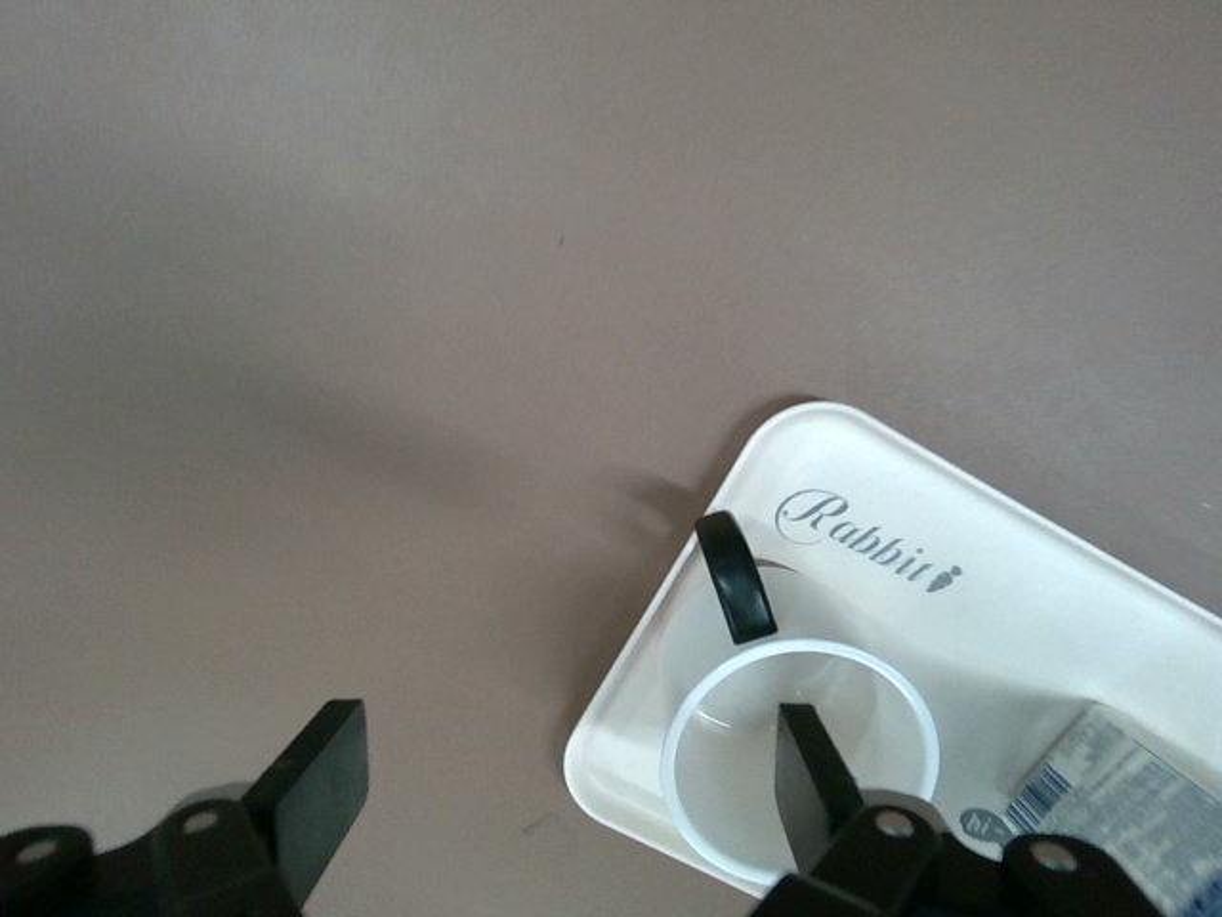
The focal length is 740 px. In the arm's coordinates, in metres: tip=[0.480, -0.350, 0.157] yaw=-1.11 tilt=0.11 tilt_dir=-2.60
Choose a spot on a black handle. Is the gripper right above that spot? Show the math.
Black handle: pixel (728, 554)
Spot straight below the gripper: (590, 536)
Error right in the picture ≈ 0.050 m
Error up in the picture ≈ 0.013 m (measured in the arm's xy plane; from this camera angle, the point appears below the landing spot)
Picture right, in the arm's axes = (cos(yaw), sin(yaw)) = (cos(-1.11), sin(-1.11)) = (0.445, -0.896)
Picture up, in the arm's axes = (-sin(yaw), cos(yaw)) = (0.896, 0.445)
Move = error right × picture right + error up × picture up = 0.050 × (0.445, -0.896) + 0.013 × (0.896, 0.445) = (0.034, -0.039) m
Goal = tip + move = (0.480, -0.350) + (0.034, -0.039) = (0.514, -0.389) m
Length of the move = √(0.034² + (-0.039)²) = 0.052 m
Lined up (within 0.02 m)? 0.052 ≥ 0.02, so no
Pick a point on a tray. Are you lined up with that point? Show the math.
Tray: pixel (1016, 625)
Spot straight below the gripper: (590, 536)
Error right in the picture ≈ 0.192 m
Error up in the picture ≈ -0.045 m
Picture right, in the arm's axes = (cos(yaw), sin(yaw)) = (cos(-1.11), sin(-1.11)) = (0.445, -0.896)
Picture up, in the arm's axes = (-sin(yaw), cos(yaw)) = (0.896, 0.445)
Move = error right × picture right + error up × picture up = 0.192 × (0.445, -0.896) + (-0.045) × (0.896, 0.445) = (0.045, -0.192) m
Goal = tip + move = (0.480, -0.350) + (0.045, -0.192) = (0.525, -0.542) m
Length of the move = √(0.045² + (-0.192)²) = 0.197 m
Lined up (within 0.02 m)? 0.197 ≥ 0.02, so no
